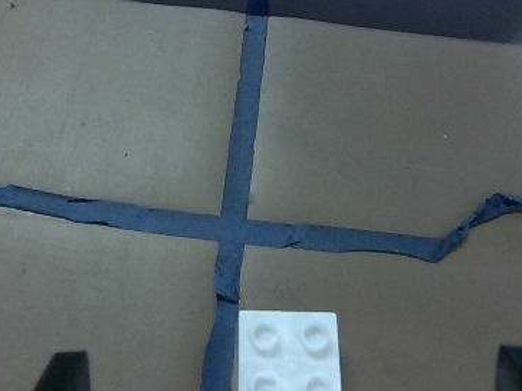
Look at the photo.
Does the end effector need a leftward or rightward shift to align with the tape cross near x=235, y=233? left
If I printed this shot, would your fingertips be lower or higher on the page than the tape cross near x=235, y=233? lower
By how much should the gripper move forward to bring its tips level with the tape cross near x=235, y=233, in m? roughly 0.093 meters
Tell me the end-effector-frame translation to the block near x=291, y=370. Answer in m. 0.004 meters to the right / 0.023 meters down / 0.044 meters forward
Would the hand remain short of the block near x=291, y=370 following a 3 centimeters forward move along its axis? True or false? true
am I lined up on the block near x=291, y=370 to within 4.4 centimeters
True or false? true
